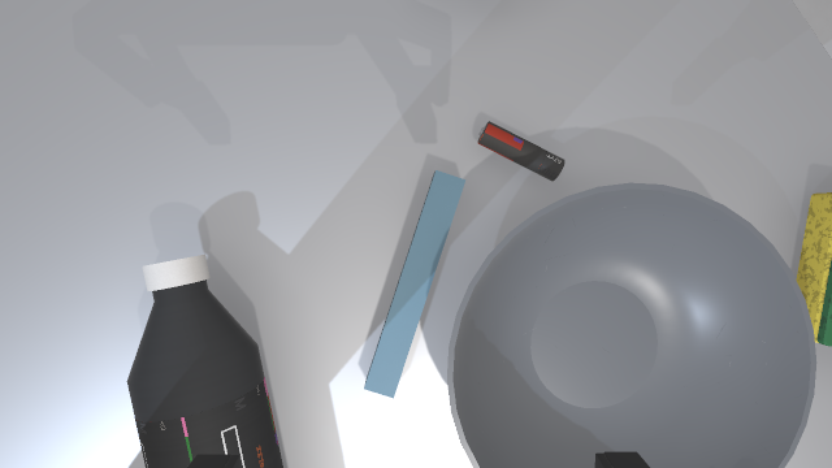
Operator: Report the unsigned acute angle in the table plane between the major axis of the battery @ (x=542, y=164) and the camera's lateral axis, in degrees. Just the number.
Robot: 26
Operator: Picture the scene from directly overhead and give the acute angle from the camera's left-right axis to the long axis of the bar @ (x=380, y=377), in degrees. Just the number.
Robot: 72
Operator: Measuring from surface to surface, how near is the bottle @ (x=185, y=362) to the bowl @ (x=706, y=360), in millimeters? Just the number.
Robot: 97
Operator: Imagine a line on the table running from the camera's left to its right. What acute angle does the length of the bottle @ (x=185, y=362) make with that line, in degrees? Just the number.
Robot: 79
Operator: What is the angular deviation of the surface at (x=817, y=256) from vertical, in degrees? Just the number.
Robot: 0
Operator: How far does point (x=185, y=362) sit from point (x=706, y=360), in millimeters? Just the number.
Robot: 284
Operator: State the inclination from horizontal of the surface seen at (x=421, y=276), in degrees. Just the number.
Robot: 0
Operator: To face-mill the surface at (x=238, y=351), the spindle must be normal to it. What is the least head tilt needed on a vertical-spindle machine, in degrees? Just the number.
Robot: 70
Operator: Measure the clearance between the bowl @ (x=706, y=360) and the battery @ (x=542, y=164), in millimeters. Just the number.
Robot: 27
